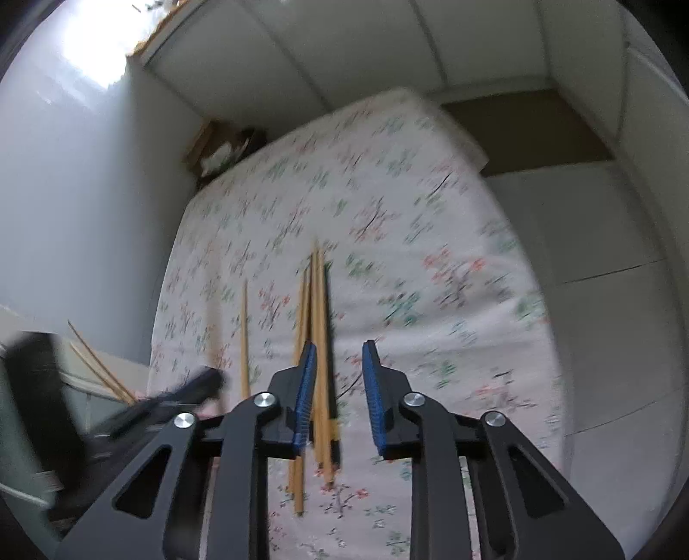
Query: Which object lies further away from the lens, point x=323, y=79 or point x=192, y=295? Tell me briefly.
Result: It's point x=323, y=79.
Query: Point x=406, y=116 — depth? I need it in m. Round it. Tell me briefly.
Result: The depth is 0.31 m.
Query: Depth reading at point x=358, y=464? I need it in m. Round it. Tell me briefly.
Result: The depth is 0.18 m.
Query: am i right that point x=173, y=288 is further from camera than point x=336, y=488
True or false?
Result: true
